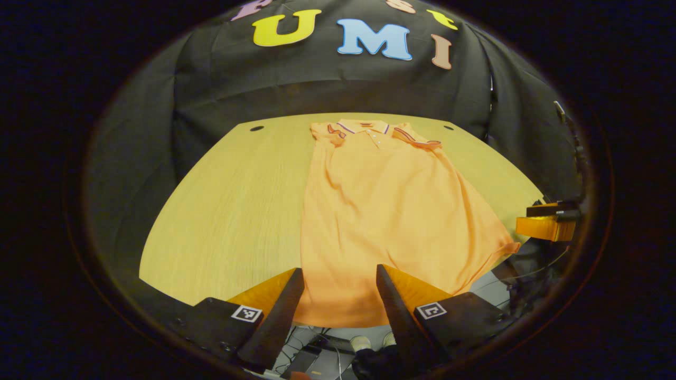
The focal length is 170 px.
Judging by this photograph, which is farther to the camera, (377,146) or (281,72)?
(281,72)

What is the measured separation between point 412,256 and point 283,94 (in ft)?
2.80

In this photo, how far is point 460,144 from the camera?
493 millimetres

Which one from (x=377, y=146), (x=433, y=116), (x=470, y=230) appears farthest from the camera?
(x=433, y=116)

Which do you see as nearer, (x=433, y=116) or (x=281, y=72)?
(x=281, y=72)

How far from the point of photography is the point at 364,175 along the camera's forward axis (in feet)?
1.04

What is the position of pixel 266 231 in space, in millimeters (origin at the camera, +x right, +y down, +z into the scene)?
(-102, 61, 222)

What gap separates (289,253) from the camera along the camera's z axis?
0.20 metres

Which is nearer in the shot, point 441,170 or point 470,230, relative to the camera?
point 470,230

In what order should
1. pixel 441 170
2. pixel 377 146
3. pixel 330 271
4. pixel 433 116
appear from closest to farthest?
pixel 330 271 → pixel 441 170 → pixel 377 146 → pixel 433 116

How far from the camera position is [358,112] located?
747 mm

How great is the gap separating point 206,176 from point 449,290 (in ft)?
1.79

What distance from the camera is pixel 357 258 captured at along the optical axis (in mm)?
193

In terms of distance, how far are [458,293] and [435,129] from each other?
71.6 centimetres

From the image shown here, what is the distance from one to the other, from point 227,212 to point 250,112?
0.70 metres

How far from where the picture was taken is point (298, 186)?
0.30 metres

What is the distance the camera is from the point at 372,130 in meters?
0.50

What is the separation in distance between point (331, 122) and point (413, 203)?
1.644ft

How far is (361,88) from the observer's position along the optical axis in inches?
25.78

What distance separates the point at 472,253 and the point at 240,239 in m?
0.35

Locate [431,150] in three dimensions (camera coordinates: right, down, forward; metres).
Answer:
(0.258, -0.139, 0.402)

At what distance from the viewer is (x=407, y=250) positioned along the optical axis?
197 mm

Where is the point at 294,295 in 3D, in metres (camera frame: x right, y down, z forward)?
(-0.034, 0.089, 0.106)
